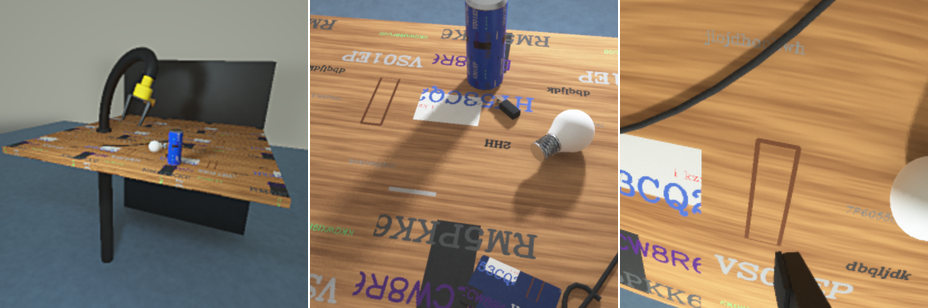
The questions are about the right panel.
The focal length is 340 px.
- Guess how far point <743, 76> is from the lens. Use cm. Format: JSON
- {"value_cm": 21.0}
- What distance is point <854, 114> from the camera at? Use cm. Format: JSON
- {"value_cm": 21.0}
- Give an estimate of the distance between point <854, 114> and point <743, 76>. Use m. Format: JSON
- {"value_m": 0.073}
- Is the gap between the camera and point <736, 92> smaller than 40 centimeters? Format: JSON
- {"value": true}
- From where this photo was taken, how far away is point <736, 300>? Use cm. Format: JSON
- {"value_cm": 33.2}
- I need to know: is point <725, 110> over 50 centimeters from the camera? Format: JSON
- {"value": false}
